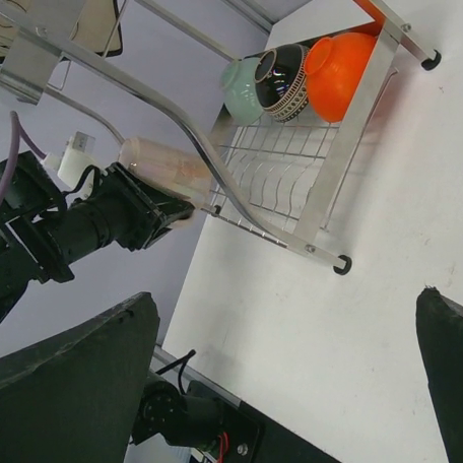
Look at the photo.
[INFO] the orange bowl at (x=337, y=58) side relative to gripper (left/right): Right.
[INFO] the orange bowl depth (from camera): 48.3 centimetres.
